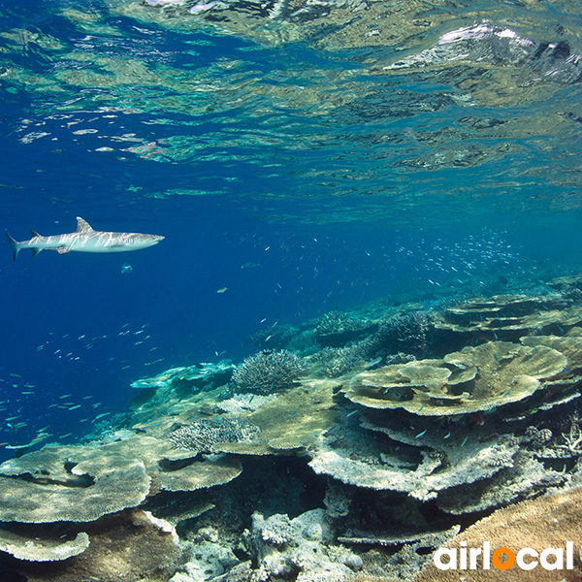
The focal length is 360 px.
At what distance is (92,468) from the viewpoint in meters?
5.84

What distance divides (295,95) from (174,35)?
17.6 ft

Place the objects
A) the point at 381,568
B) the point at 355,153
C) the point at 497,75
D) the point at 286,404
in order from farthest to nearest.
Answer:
the point at 355,153 > the point at 497,75 > the point at 286,404 > the point at 381,568

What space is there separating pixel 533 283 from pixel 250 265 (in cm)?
1828

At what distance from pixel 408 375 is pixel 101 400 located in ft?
92.7

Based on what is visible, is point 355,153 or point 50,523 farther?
point 355,153

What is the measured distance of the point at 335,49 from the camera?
1206 centimetres

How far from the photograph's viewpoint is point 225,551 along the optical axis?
17.1 feet

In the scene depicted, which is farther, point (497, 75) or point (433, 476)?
point (497, 75)

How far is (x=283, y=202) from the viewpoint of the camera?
34969 millimetres

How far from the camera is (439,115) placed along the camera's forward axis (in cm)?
1712

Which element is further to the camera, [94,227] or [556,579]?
[94,227]

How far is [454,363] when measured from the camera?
22.3ft

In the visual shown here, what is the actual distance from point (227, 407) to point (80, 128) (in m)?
15.4

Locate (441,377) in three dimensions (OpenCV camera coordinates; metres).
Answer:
(2.50, 1.44, 5.98)

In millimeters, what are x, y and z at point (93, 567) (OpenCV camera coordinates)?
(-2359, 3310, 4309)

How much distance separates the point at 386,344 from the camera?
10.9 metres

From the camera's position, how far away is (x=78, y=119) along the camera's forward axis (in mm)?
15938

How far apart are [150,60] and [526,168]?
26.1 metres

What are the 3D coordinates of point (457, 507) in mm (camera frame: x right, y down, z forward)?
(1930, 2516, 4184)

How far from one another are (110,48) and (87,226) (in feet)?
19.3

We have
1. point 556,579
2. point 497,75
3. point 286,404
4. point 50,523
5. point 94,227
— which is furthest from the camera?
point 94,227

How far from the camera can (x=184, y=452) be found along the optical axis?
6.45m
